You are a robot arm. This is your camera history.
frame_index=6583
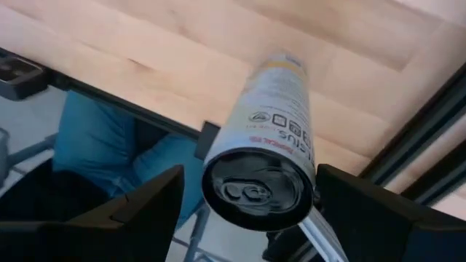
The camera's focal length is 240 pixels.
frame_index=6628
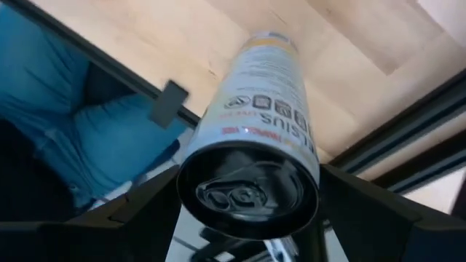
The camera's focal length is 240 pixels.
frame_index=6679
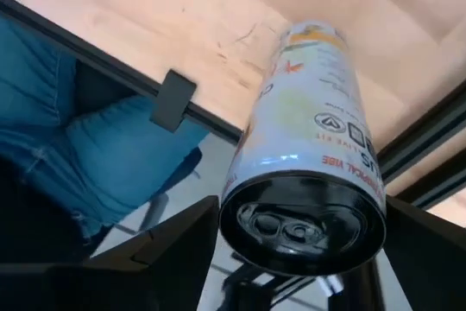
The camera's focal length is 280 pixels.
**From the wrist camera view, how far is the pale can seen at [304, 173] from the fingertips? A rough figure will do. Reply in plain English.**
My estimate: 27 mm.

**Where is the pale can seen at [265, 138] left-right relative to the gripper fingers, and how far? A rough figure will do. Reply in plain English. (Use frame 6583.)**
My estimate is 4 mm to the right.

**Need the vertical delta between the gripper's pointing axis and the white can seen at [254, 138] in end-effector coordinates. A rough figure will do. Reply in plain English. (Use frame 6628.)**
I'd say 25 mm up.

